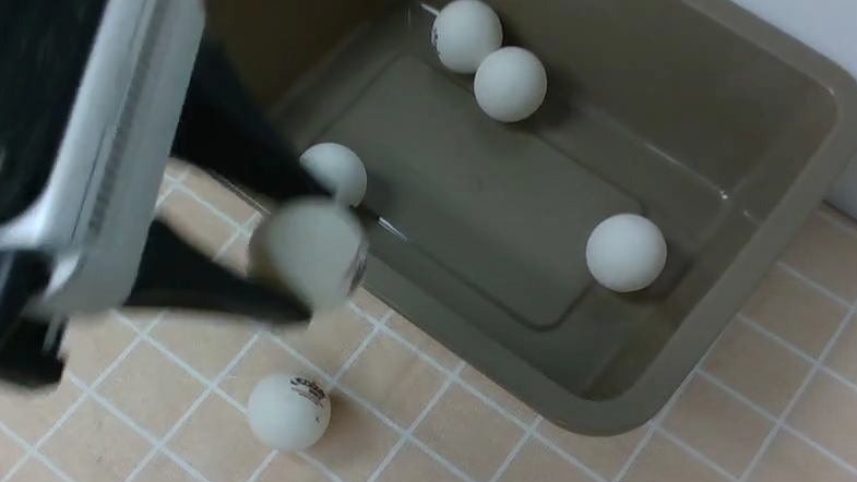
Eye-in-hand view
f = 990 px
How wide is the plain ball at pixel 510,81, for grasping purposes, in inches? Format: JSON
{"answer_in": 1.6}
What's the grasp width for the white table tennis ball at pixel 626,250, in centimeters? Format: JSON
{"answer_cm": 4.0}
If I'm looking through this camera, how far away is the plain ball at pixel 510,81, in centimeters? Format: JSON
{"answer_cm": 53.8}
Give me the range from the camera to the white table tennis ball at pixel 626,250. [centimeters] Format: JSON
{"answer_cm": 50.2}
